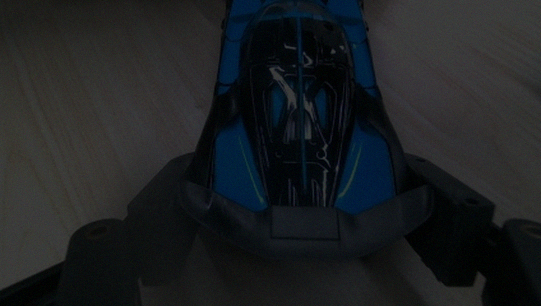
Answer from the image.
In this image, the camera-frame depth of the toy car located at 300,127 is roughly 88 millimeters.
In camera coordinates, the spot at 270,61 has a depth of 98 millimeters.
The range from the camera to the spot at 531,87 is 134 millimeters.
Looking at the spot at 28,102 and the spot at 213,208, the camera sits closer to the spot at 213,208.
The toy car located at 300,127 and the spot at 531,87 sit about 129 millimeters from each other.
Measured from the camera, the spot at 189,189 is 65 millimeters away.
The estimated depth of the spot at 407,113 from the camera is 127 millimeters.
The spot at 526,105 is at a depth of 129 millimeters.
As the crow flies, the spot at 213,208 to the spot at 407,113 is 105 millimeters.
